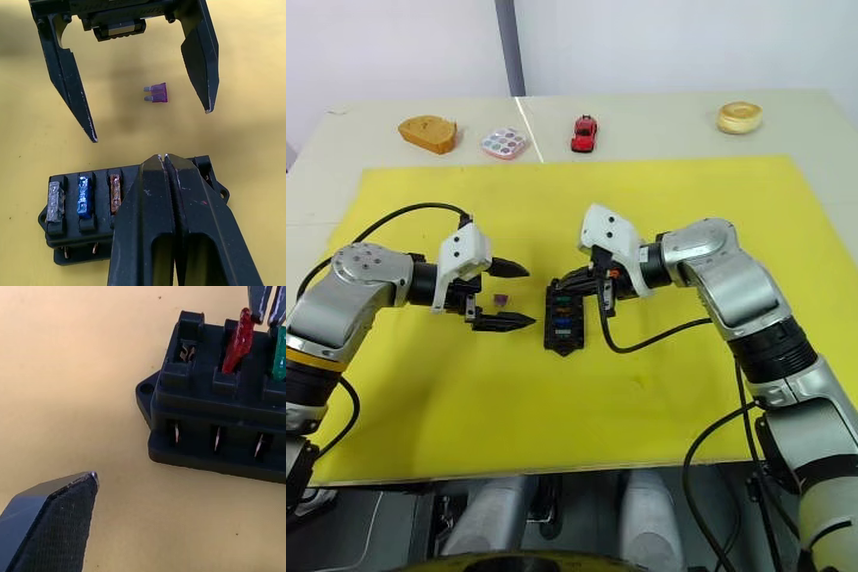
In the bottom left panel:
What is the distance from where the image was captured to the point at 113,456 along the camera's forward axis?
0.471ft

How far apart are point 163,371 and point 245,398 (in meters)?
0.027

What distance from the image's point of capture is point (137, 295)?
191mm

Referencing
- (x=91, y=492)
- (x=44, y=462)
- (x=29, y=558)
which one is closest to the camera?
(x=29, y=558)

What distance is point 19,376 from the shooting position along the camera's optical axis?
6.59 inches

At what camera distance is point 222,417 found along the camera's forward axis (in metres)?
0.124

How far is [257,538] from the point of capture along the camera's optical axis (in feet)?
0.397

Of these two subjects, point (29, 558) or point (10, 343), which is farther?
point (10, 343)

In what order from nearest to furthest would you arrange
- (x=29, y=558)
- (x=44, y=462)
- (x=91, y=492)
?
1. (x=29, y=558)
2. (x=91, y=492)
3. (x=44, y=462)

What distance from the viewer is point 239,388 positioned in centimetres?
12.2

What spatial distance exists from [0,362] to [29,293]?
0.145 ft

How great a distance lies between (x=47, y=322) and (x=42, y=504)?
12.8cm

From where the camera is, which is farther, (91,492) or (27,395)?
(27,395)

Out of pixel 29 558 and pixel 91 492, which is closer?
pixel 29 558

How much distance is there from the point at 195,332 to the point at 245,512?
6.3 centimetres

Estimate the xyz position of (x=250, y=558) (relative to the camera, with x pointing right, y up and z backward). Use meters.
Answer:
(0.034, -0.041, -0.117)

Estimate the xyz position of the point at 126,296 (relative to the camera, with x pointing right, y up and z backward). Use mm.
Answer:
(-7, 63, -191)

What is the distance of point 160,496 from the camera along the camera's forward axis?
0.437 ft

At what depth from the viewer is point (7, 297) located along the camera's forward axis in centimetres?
19.7

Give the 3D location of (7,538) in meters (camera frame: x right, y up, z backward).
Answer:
(-0.023, -0.018, -0.067)

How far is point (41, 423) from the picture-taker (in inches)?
6.05

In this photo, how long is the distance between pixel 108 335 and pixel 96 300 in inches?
0.98
